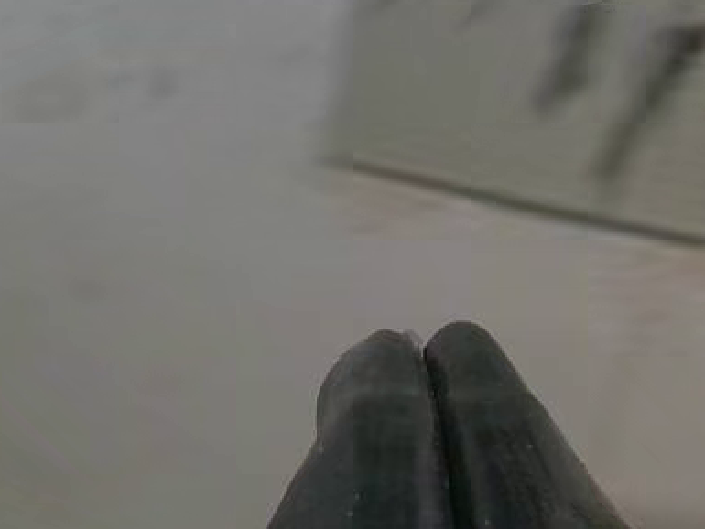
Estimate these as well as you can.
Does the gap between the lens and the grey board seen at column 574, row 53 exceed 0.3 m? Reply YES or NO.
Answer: YES
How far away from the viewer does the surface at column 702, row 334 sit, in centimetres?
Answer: 55.3 cm
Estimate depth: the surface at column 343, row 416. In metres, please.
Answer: 0.075 m
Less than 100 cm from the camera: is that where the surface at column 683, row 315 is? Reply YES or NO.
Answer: YES
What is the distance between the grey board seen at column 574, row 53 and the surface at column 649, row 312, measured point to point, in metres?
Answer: 0.194 m
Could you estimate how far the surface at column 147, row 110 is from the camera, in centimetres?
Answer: 61.5 cm
